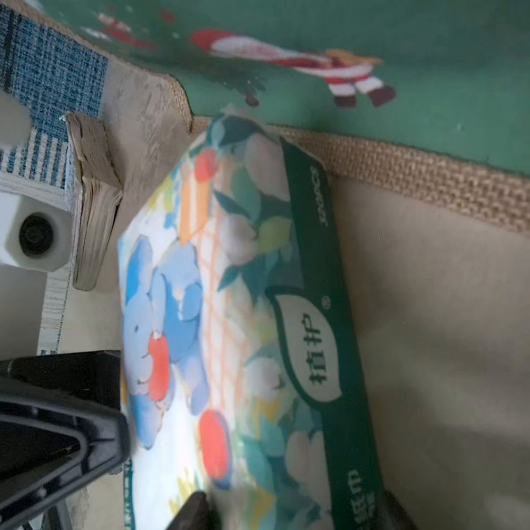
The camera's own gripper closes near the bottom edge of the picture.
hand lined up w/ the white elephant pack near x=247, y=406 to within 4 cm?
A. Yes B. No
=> A
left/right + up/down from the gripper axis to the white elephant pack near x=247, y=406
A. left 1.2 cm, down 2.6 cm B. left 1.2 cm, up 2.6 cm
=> B
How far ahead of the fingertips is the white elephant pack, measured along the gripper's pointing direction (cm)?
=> 1.0 cm
